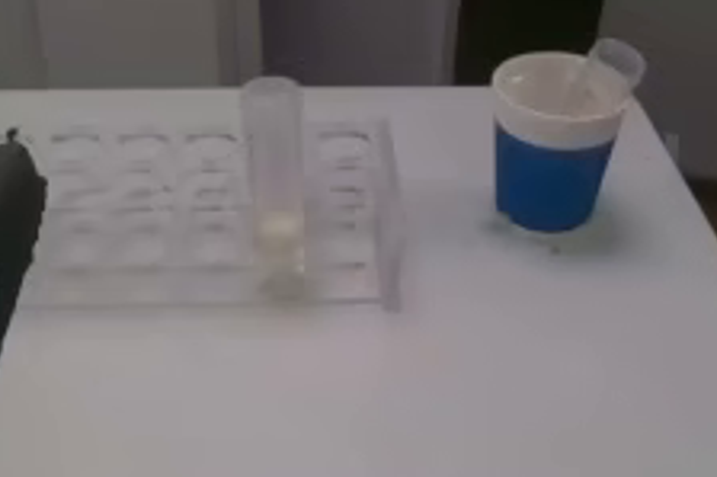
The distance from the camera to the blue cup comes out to 0.589 m.
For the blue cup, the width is 0.064 m.
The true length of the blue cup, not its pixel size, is 0.099 m.
